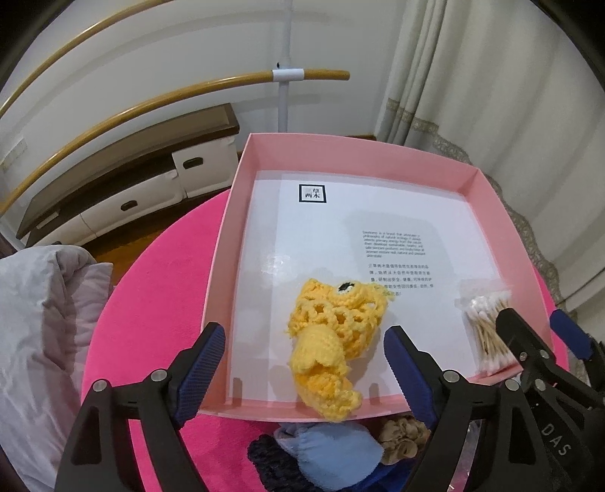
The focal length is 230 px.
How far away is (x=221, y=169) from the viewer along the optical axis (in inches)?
47.65

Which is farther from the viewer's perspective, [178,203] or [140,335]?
[178,203]

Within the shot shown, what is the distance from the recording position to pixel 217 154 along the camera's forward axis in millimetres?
1122

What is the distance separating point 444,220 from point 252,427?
11.68 inches

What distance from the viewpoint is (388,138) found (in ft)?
4.676

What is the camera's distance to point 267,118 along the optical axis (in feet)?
4.267

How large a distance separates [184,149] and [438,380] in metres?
1.303

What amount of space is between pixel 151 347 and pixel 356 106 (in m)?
1.754

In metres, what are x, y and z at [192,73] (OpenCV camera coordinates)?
(-0.563, -0.977, 0.847)

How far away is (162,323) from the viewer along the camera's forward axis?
169mm

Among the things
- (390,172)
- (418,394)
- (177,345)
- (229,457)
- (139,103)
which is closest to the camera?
(418,394)

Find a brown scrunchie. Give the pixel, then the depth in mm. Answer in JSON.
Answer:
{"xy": [400, 439], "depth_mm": 131}

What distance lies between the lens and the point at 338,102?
4.323 ft

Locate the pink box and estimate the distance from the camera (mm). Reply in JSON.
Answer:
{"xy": [355, 159], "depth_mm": 269}

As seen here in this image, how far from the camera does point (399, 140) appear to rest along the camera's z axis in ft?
4.273

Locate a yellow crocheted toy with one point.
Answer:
(334, 343)

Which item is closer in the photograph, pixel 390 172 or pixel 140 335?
pixel 140 335

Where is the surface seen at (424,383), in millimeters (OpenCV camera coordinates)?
(45, 44, 71)

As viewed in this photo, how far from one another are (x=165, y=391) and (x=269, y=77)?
1.144 meters

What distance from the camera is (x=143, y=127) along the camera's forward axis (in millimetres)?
1021
